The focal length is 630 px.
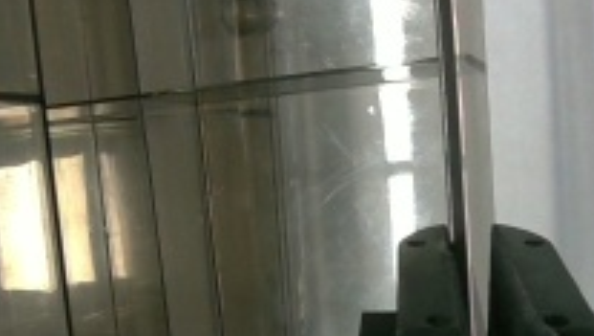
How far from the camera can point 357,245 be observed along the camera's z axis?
0.17 metres

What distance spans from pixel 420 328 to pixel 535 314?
1.5cm

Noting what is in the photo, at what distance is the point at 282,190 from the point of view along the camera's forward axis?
18.0cm

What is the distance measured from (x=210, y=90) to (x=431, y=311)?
0.12m

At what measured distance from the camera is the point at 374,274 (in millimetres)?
170

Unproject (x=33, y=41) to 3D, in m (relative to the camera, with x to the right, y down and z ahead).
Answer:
(-0.045, -0.021, 0.122)

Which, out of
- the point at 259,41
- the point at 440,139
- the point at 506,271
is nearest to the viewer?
the point at 506,271

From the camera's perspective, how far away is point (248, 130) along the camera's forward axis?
0.18 meters

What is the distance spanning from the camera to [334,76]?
0.566 feet

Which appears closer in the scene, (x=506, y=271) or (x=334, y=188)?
(x=506, y=271)

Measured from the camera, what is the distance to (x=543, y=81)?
0.14 metres

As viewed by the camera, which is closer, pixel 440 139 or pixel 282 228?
pixel 440 139

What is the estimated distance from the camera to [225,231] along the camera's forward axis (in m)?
0.18

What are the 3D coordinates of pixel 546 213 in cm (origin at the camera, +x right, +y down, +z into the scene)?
(6.1, 1.1, 14.5)

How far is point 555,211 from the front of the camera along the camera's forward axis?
144mm

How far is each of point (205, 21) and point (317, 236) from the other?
6.5cm

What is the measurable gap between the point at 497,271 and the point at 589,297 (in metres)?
0.06
